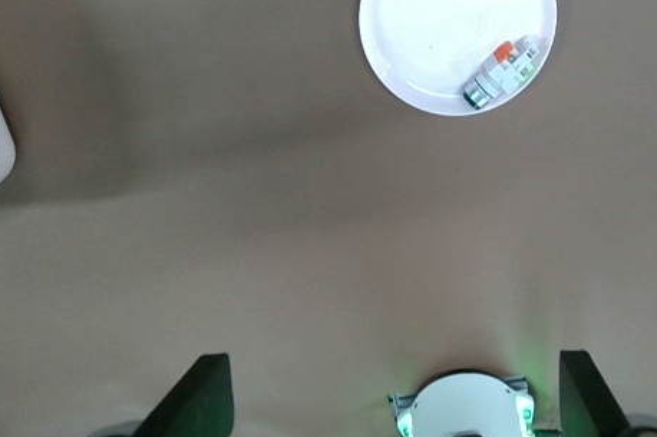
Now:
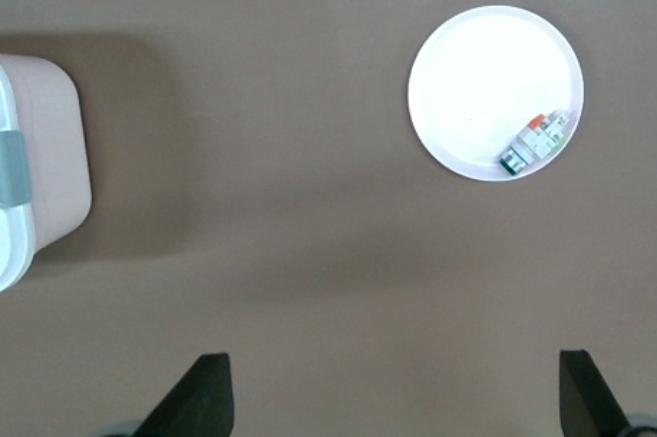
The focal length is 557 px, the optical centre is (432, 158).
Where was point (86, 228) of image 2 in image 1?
[14, 173]
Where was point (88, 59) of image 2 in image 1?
out of view
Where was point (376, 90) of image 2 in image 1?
[323, 17]
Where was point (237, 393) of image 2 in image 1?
[207, 318]
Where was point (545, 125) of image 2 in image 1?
[513, 58]
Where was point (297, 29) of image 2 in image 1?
out of view
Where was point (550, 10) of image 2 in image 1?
out of view
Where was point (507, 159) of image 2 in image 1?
[470, 93]
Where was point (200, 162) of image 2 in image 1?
[131, 101]
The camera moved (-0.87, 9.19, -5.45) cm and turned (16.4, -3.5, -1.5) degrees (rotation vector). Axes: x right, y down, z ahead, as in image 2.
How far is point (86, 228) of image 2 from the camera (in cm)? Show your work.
Match in image 1: (14, 173)
Lens distortion: small
With the camera's turn undone = (14, 173) rotated by (-16.4, 3.5, 1.5) degrees = (45, 323)
Shift in y = 323 - 228 = 95 px
Pixels from centre = 323 - 158 = 165 px
Depth = (focal length * move down - pixels from centre * move ahead) / shift = (557 * 9.19 - 165 * (-5.45)) / 95 = (5118.83 - (-899.25)) / 95 = 6018.08 / 95 = 63.3 cm
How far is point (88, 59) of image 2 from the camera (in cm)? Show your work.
Match in image 1: out of view, so can't triangulate
Depth by eye ~ 60.4 cm
